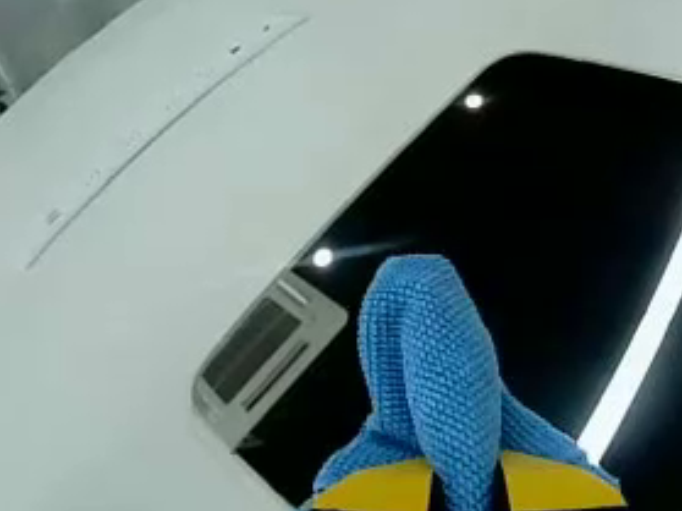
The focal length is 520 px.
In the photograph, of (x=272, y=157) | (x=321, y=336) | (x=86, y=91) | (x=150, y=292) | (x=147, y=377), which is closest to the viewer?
(x=321, y=336)

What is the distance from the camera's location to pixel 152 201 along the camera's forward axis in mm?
295

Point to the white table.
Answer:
(135,367)

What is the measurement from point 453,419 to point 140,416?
0.465ft

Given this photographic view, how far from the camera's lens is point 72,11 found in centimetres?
82.8

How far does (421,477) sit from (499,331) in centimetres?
6.9

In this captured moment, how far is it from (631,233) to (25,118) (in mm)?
742

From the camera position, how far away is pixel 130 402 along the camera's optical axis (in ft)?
0.657

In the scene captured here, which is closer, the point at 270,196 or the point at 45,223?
the point at 270,196

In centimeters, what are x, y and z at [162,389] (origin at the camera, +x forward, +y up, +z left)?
(19.8, -5.4, 7.4)

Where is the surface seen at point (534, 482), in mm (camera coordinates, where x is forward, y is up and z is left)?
(85, -43, -34)

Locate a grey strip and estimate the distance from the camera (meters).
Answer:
(169,101), 0.390 meters

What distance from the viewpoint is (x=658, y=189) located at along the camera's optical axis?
15.9 cm

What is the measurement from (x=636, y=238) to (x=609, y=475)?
0.081 meters

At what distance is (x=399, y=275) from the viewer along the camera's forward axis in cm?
13.5

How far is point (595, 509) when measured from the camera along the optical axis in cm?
7.3

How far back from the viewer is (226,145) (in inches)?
11.89

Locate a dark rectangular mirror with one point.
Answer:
[570,243]

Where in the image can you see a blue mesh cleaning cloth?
(431, 367)

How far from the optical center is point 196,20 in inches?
21.20

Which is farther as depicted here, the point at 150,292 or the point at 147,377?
the point at 150,292
